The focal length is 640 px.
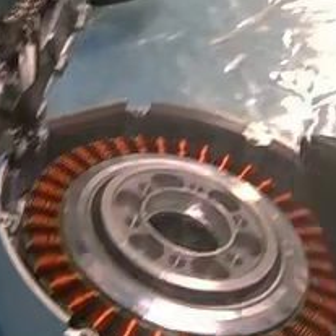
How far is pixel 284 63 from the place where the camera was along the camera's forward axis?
318 millimetres

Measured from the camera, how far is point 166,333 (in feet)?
0.46

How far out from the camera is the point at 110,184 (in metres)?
0.17

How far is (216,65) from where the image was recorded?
0.30m

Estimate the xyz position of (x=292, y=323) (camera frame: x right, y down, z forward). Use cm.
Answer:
(2.6, 3.3, 15.0)

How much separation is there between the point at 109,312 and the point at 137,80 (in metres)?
0.15

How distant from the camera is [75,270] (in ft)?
0.48

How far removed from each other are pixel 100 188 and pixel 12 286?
40mm

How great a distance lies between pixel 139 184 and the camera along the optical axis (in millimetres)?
169

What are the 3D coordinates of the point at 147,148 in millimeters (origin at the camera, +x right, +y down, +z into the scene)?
(-6, -6, 190)

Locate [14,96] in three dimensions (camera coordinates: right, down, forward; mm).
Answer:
(-36, -17, 150)

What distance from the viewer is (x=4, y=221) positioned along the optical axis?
145 mm

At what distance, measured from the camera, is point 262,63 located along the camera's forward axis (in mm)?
313

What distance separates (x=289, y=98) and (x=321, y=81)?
28mm

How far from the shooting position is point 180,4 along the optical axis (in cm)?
34.9
